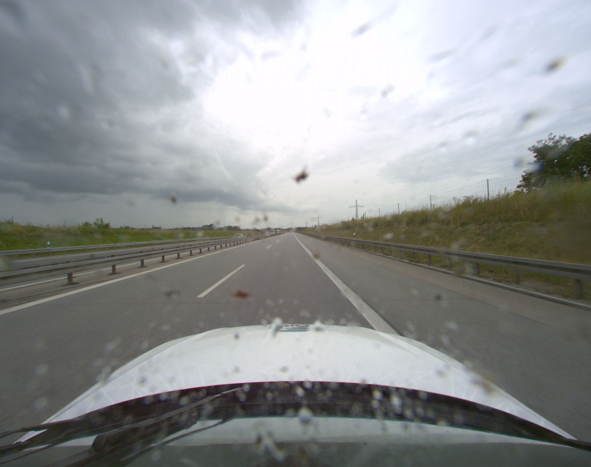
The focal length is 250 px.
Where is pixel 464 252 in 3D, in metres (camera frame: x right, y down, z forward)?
(6.69, 0.72, 10.22)

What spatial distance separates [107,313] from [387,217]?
2448 centimetres

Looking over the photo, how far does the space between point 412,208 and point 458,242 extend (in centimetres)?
1117

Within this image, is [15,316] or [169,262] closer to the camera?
[15,316]

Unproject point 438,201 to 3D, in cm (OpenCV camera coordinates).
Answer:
(966, -216, 1728)

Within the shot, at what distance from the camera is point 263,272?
942 cm

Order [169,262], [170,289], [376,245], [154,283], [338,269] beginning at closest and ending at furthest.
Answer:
[170,289], [154,283], [338,269], [169,262], [376,245]

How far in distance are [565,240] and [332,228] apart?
149 ft

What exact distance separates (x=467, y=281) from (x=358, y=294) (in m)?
3.74

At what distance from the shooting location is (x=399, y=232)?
1899 centimetres

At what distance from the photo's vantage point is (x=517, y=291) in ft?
20.5

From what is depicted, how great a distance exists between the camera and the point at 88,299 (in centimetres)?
578

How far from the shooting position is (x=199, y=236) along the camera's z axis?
6262 centimetres

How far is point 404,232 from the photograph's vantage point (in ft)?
59.7

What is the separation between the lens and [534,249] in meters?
7.99

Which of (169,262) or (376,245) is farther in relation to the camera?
(376,245)

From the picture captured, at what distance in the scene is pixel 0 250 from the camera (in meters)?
18.1

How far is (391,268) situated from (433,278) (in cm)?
223

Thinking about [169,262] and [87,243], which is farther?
[87,243]

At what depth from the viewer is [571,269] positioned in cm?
537

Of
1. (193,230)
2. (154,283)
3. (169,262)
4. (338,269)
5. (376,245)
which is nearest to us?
(154,283)

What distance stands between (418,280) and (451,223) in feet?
27.1

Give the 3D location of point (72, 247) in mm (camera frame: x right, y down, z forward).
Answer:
(-21365, 1330, 23057)
